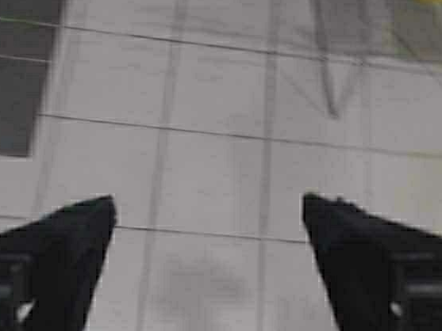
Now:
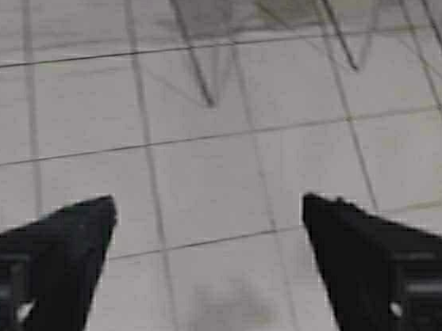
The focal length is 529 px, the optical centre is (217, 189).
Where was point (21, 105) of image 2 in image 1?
[161, 77]
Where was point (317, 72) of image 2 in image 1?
[439, 109]
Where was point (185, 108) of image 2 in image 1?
[308, 114]
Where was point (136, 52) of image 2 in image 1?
[275, 53]
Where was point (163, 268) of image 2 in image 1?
[261, 256]
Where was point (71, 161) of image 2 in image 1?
[196, 138]
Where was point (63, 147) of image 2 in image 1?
[191, 124]
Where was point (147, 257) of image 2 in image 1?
[249, 243]
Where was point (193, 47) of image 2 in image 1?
[326, 60]
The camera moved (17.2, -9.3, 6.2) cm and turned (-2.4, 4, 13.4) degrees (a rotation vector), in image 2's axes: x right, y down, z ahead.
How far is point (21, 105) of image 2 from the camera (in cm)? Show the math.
Match in image 1: (161, 77)
Lens distortion: small
Without the rotation = (161, 77) rotated by (2.4, -4, -13.4) degrees = (95, 73)
Disparity in x = 95 - 21 = 74 px
Pixels from centre = 95 - 217 = -122 px
Depth = (focal length * move right - pixels from centre * move ahead) / disparity = (529 * 17.2 - (-122) * 6.2) / 74 = (9098.8 - (-756.4)) / 74 = 9855.2 / 74 = 133.2 cm
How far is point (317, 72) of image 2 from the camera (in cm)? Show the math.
Match in image 1: (439, 109)
Lens distortion: small
Without the rotation = (439, 109) rotated by (2.4, -4, -13.4) degrees = (372, 44)
Disparity in x = 372 - 317 = 55 px
Pixels from centre = 372 - 217 = 155 px
Depth = (focal length * move right - pixels from centre * move ahead) / disparity = (529 * 17.2 - 155 * 6.2) / 55 = (9098.8 - 961) / 55 = 8137.8 / 55 = 148.0 cm
